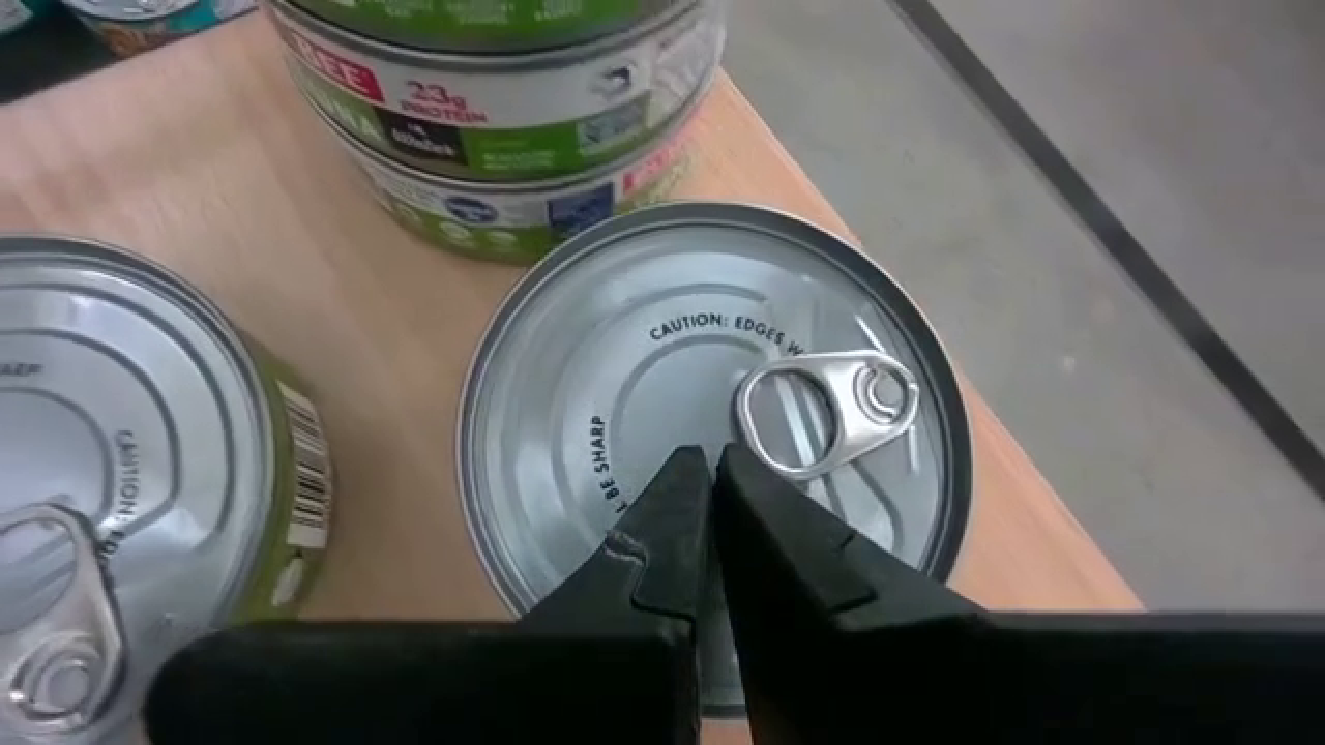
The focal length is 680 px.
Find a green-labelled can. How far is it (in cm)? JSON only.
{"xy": [518, 116], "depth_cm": 9.7}
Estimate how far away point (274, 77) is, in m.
0.157
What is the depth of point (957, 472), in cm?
11.2
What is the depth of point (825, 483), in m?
0.107
